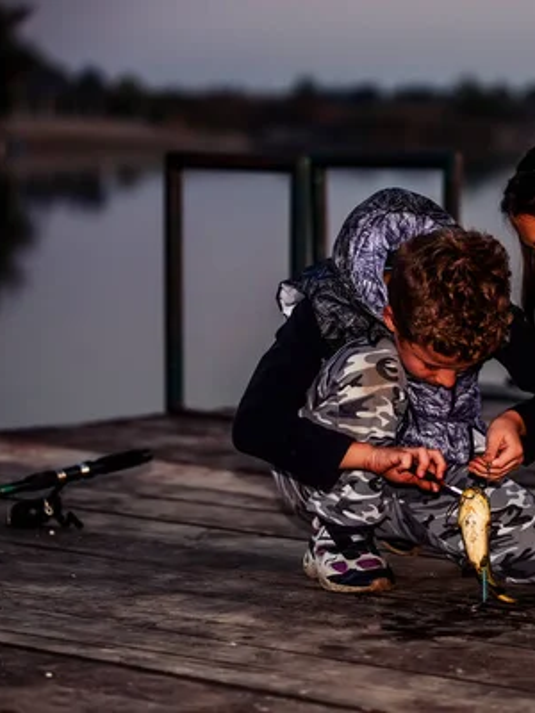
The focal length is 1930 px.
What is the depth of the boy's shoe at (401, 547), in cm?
390.0
